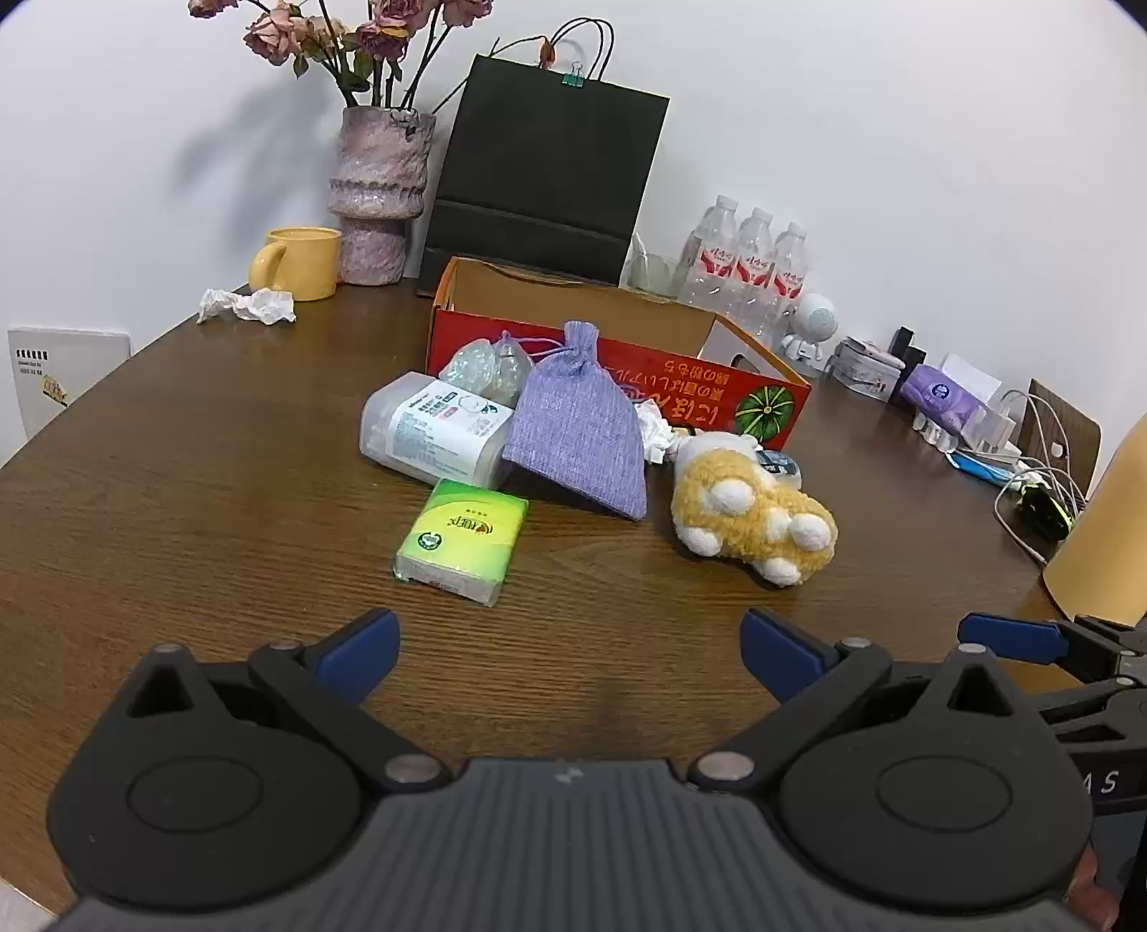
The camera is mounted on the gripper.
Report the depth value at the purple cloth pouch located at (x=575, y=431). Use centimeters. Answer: about 31.7 cm
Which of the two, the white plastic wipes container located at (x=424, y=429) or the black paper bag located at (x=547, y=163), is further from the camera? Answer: the black paper bag
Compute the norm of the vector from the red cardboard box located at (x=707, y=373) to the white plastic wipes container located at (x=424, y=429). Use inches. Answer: about 9.5 in
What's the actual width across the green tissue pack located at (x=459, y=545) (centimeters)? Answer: about 4.8 cm
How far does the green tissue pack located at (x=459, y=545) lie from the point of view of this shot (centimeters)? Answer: about 24.2 cm
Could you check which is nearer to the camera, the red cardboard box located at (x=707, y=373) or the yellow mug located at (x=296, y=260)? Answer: the red cardboard box
